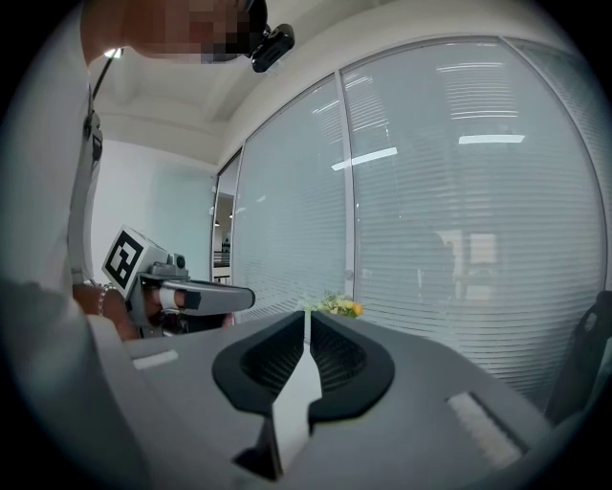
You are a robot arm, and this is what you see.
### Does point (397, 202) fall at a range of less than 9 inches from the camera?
No

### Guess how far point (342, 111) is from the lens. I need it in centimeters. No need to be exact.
Approximately 58 centimeters

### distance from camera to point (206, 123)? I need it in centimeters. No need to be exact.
Approximately 172 centimeters

